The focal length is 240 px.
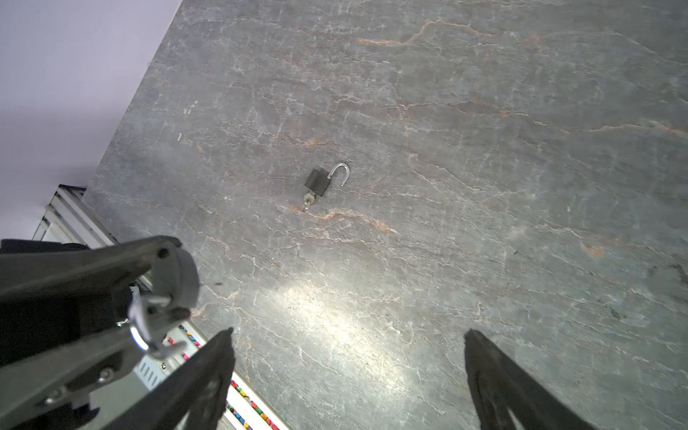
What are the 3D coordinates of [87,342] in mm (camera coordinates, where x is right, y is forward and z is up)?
(-116, 107, -56)

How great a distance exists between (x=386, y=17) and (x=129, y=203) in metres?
0.568

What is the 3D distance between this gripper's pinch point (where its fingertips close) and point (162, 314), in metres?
0.091

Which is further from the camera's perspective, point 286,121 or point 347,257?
point 286,121

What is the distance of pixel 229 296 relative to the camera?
1.286 ft

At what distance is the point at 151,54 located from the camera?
1.700ft

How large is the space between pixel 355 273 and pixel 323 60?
32.1 centimetres

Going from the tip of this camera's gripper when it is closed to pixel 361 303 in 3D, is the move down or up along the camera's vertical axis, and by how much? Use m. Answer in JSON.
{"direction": "down", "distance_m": 0.075}

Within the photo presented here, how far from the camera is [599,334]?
0.264m

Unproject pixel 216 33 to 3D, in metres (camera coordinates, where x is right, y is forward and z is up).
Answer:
(-0.253, 0.463, 0.313)

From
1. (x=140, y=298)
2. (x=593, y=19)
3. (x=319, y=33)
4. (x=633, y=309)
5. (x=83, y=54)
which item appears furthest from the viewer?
(x=83, y=54)

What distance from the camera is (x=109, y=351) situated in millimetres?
109

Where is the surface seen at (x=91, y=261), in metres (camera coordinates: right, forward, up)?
(-0.124, 0.116, -0.025)

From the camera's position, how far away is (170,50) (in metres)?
0.493

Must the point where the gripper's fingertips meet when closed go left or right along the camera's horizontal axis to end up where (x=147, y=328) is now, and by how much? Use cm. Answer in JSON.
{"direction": "left", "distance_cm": 9.2}

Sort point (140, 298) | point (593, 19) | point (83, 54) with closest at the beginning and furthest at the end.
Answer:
point (140, 298), point (593, 19), point (83, 54)

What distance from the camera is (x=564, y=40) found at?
30.4 cm

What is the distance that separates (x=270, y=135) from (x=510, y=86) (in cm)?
35.4

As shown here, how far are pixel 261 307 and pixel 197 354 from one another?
327 mm

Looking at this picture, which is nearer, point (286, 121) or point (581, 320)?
point (581, 320)

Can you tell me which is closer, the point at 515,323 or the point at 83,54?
the point at 515,323

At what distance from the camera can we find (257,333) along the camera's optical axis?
1.219 feet

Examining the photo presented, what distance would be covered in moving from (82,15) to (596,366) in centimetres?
91.5

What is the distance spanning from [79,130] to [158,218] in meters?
0.264

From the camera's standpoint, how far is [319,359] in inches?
13.45

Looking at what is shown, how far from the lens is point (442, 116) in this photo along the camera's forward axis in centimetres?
33.4

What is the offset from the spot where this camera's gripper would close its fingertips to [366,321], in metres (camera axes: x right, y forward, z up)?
(0.026, 0.236, -0.097)
